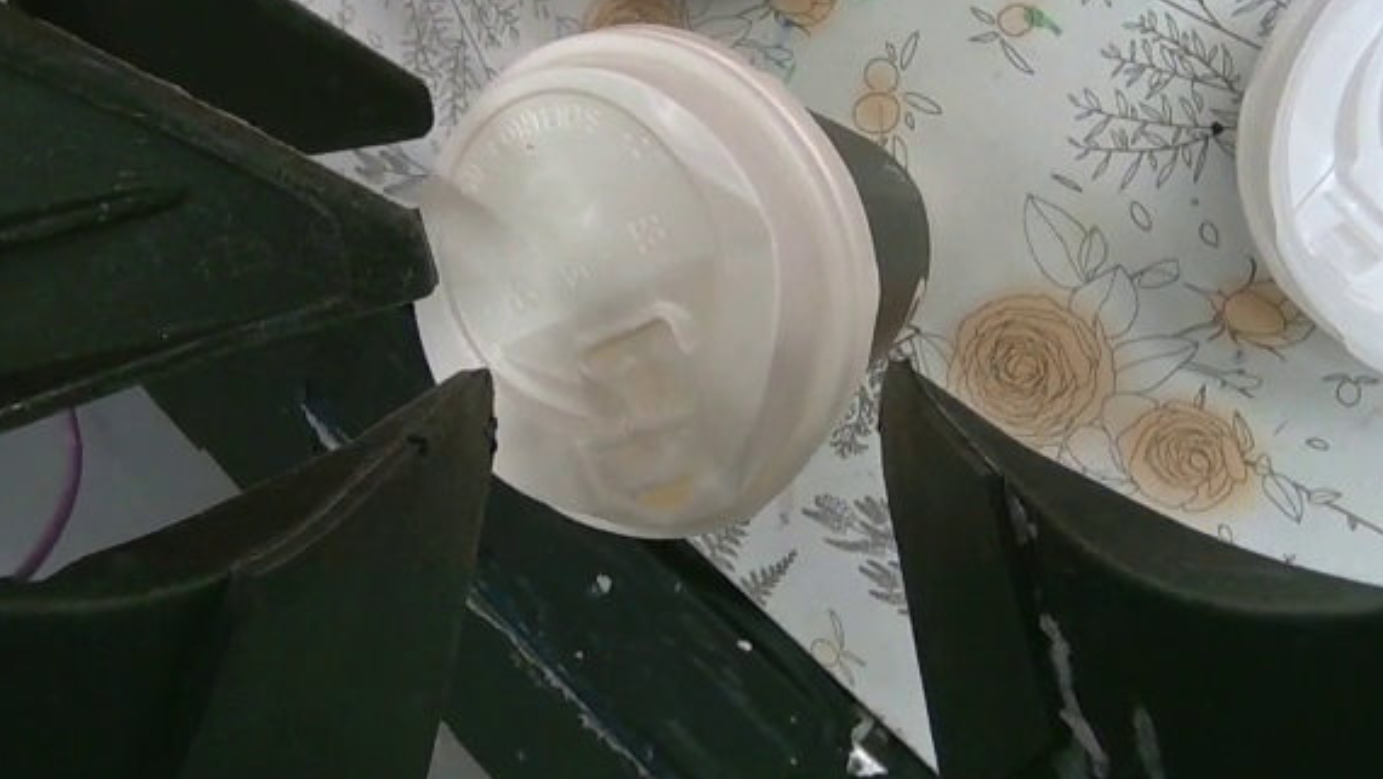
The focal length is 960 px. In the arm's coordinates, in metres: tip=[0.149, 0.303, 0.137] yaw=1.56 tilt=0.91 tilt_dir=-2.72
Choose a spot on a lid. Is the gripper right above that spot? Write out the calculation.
Lid: at (649, 219)
Going straight down, the gripper lands at: (703, 389)
Offset right in the image: about -0.008 m
Offset up in the image: about 0.027 m
Image right, in the arm's axes = (cos(yaw), sin(yaw)) = (cos(1.56), sin(1.56)) = (0.011, 1.000)
Image up, in the arm's axes = (-sin(yaw), cos(yaw)) = (-1.000, 0.011)
Move = offset right * image right + offset up * image up = -0.008 * (0.011, 1.000) + 0.027 * (-1.000, 0.011) = (-0.027, -0.008) m
Goal = tip + move = (0.149, 0.303) + (-0.027, -0.008) = (0.122, 0.295) m
Length of the move = sqrt((-0.027)^2 + (-0.008)^2) = 0.028 m
Lined up (within 0.02 m)? 0.028 >= 0.02, so no
